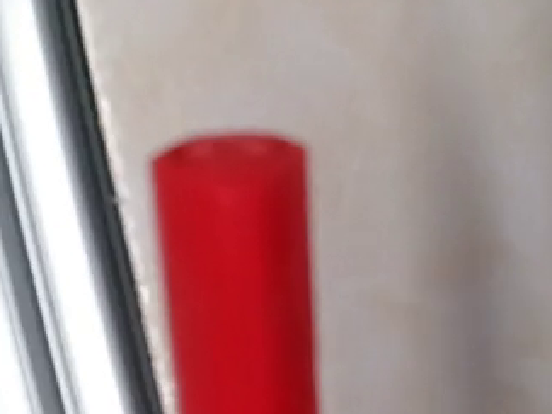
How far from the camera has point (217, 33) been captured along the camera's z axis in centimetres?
16.6

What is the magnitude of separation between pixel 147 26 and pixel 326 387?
78mm

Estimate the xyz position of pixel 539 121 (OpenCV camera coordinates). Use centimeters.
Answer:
(5.0, -1.6, 16.2)

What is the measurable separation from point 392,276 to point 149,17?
6.8 cm

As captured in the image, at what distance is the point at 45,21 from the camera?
0.167 m

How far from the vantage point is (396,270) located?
0.538ft

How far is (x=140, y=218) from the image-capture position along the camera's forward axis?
0.167 metres

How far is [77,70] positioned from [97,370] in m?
0.059

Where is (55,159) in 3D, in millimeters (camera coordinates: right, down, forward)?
(-43, -9, 167)

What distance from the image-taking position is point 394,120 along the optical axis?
0.537 feet

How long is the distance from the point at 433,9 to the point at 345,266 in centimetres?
5.2

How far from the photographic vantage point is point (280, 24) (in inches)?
6.49

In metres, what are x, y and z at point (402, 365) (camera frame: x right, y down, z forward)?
(0.024, 0.030, 0.164)

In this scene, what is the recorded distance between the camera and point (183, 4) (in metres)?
0.166

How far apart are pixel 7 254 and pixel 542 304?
0.105m

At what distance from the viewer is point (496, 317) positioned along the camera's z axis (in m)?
0.163

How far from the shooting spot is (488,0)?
0.162 metres

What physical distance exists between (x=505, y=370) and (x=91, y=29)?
0.341 feet
